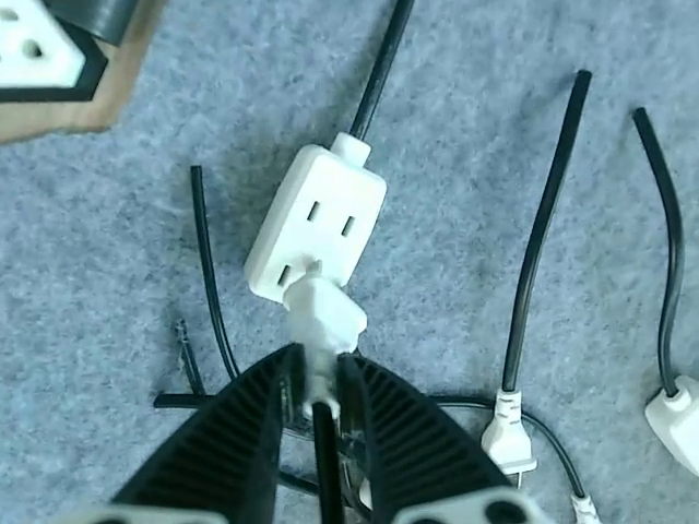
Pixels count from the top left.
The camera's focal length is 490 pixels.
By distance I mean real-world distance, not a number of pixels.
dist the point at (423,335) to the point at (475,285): 0.028 meters
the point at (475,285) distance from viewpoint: 0.187 meters
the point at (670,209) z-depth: 0.193 meters
